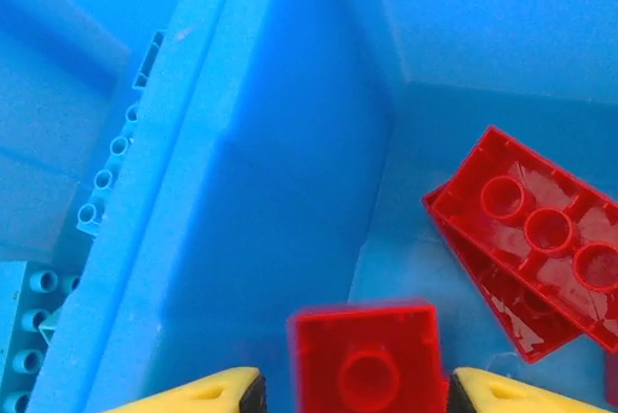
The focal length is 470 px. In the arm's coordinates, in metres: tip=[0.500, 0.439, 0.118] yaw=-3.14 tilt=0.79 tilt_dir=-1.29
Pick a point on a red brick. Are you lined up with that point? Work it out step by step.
Red brick: at (363, 379)
Spot straight below the gripper: (381, 384)
Error right in the picture ≈ -0.004 m
Error up in the picture ≈ 0.001 m
Picture right, in the arm's axes = (cos(yaw), sin(yaw)) = (cos(-3.14), sin(-3.14)) = (-1.000, -0.002)
Picture up, in the arm's axes = (-sin(yaw), cos(yaw)) = (0.002, -1.000)
Move = error right · picture right + error up · picture up = -0.004 · (-1.000, -0.002) + 0.001 · (0.002, -1.000) = (0.004, -0.001) m
Target = tip + move = (0.500, 0.439) + (0.004, -0.001) = (0.504, 0.438) m
Distance to move = √(0.004² + (-0.001)²) = 0.004 m
Lined up (within 0.02 m)? 0.004 < 0.02, so yes
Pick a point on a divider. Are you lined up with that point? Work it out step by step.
Divider: at (224, 119)
Spot straight below the gripper: (381, 384)
Error right in the picture ≈ -0.021 m
Error up in the picture ≈ 0.051 m
Picture right, in the arm's axes = (cos(yaw), sin(yaw)) = (cos(-3.14), sin(-3.14)) = (-1.000, -0.002)
Picture up, in the arm's axes = (-sin(yaw), cos(yaw)) = (0.002, -1.000)
Move = error right · picture right + error up · picture up = -0.021 · (-1.000, -0.002) + 0.051 · (0.002, -1.000) = (0.021, -0.051) m
Target = tip + move = (0.500, 0.439) + (0.021, -0.051) = (0.521, 0.388) m
Distance to move = √(0.021² + (-0.051)²) = 0.055 m
Lined up (within 0.02 m)? 0.055 ≥ 0.02, so no
